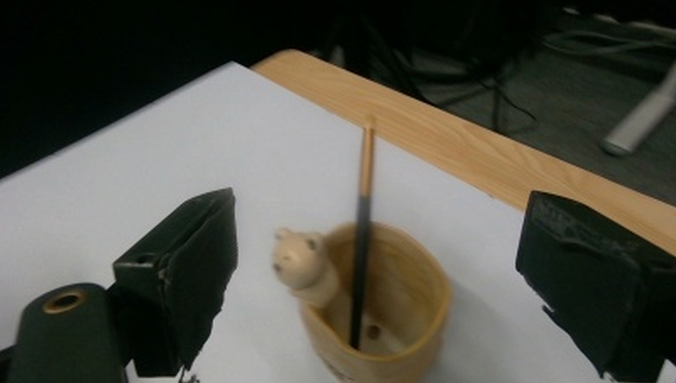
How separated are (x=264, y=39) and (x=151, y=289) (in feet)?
4.09

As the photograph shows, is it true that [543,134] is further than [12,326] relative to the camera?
Yes

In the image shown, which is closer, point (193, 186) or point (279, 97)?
point (193, 186)

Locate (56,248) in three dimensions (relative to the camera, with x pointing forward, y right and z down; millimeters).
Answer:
(323, -249, 51)

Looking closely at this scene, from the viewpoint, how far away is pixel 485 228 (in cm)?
28.1

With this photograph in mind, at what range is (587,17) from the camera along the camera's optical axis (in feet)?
5.68

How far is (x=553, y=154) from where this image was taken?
46.32 inches

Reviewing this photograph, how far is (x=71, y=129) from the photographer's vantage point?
0.81 m

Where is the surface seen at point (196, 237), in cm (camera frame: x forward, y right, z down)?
(7.4, -2.8, 0.9)

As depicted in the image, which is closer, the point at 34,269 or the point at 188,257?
the point at 188,257

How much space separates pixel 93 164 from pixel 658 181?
4.483 ft

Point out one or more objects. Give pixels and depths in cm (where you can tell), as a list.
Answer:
- pencil [362,220]
- tan pen pot [381,321]: 23.4 cm

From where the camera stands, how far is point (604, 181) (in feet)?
1.06

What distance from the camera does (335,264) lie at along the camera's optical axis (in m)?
0.20

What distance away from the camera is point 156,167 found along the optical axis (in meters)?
0.38

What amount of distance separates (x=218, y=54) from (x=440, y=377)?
3.430 feet

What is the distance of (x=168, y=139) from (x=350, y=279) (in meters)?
0.31

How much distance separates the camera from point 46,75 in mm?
740
